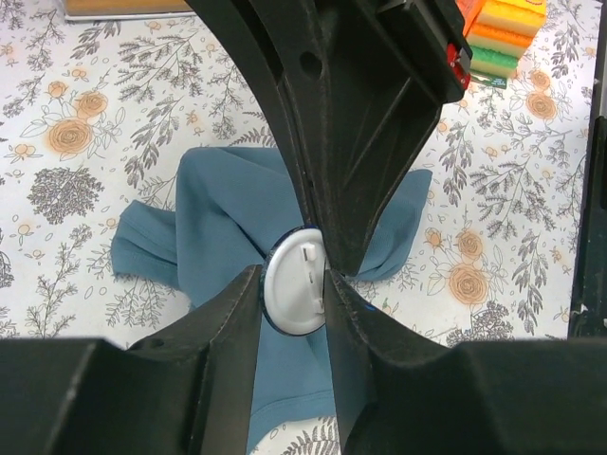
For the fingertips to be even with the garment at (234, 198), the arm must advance 0.129 meters.
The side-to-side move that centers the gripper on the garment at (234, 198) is 0.049 meters left.
